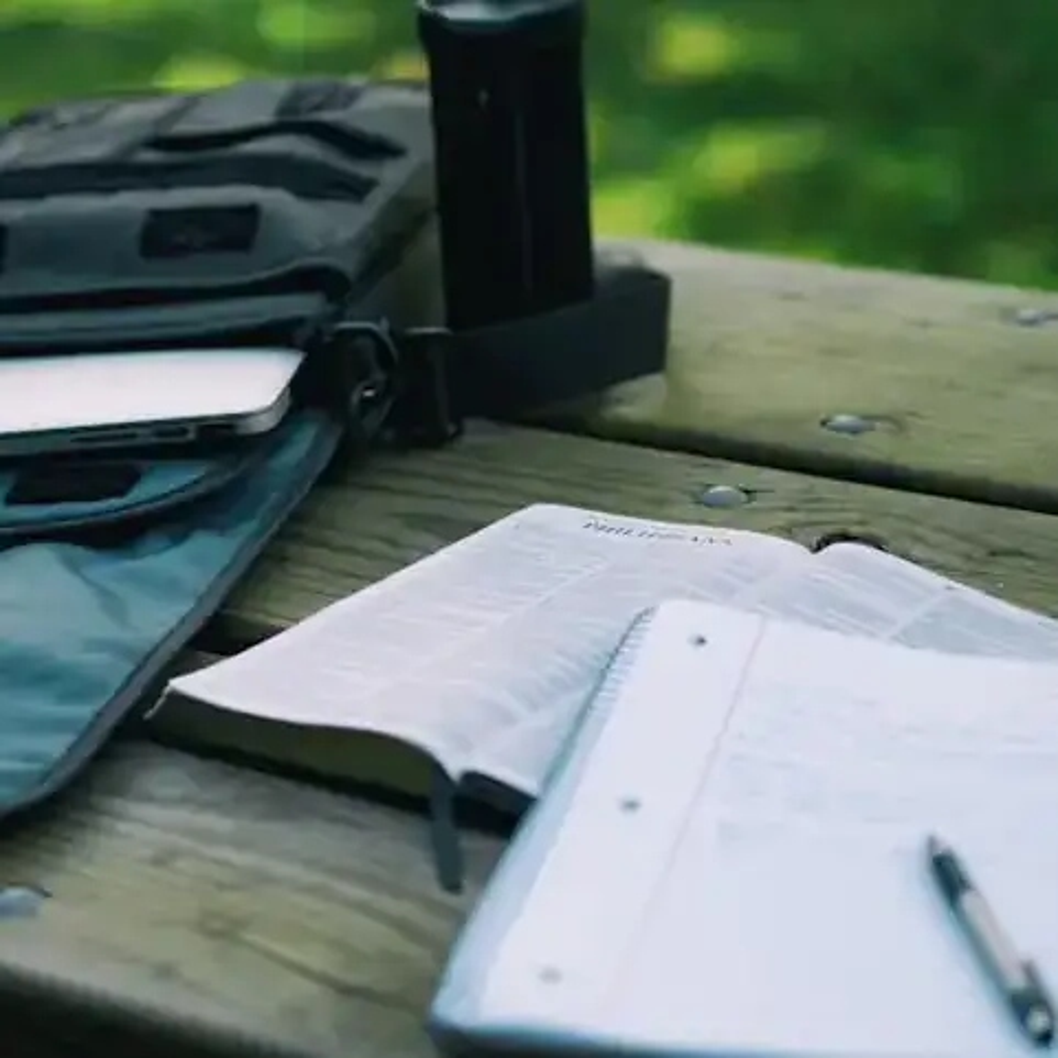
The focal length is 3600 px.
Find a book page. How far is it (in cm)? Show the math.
Pixel: (489, 634)
Opposite edges: (181, 691), (797, 546)
Size in the image = √((797 - 181)² + (691 - 546)²) = 633 px
Real size ≈ 22.0 cm
Depth = focal length · real size / size in the image = 3600 · 22.0 / 633 = 125.1 cm
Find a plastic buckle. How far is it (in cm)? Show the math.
Pixel: (364, 375)
Opposite edges: (359, 322), (366, 441)
Size in the image = √((366 - 359)² + (441 - 322)²) = 119 px
Real size ≈ 4.8 cm
Depth = focal length · real size / size in the image = 3600 · 4.8 / 119 = 145.2 cm
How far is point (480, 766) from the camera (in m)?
1.172
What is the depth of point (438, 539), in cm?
137.6
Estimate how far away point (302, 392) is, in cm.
144.7
